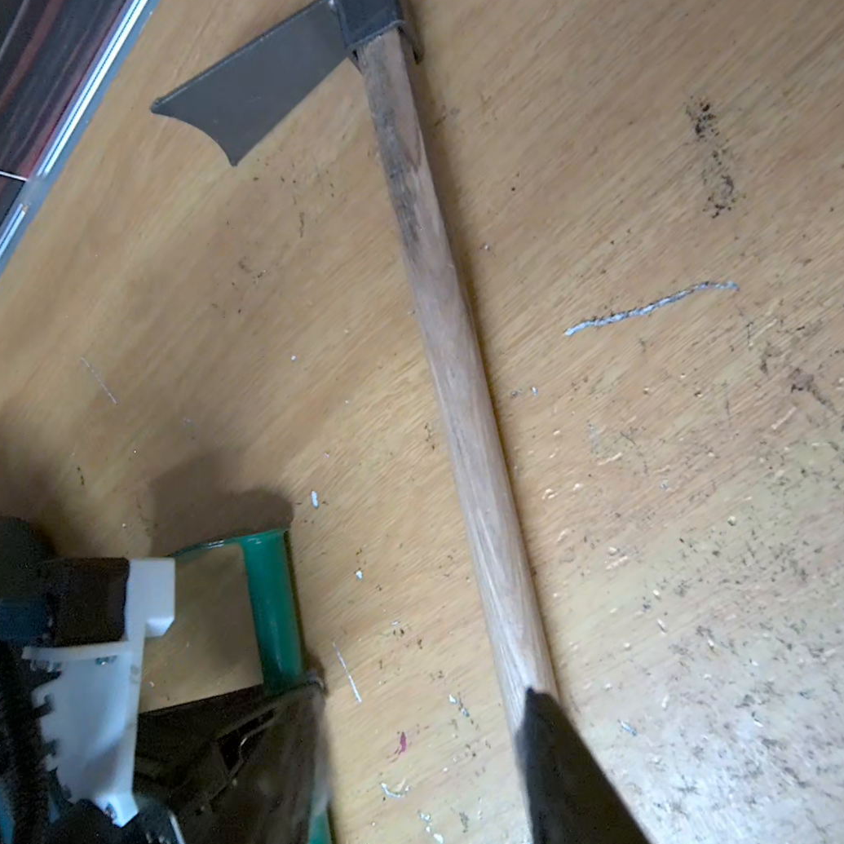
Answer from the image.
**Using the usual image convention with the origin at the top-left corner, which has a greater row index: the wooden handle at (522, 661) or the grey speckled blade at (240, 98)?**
The wooden handle

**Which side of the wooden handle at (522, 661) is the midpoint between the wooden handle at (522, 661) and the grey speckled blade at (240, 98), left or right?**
Left

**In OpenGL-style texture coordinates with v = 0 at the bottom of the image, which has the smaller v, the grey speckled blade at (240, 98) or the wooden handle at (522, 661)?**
The wooden handle

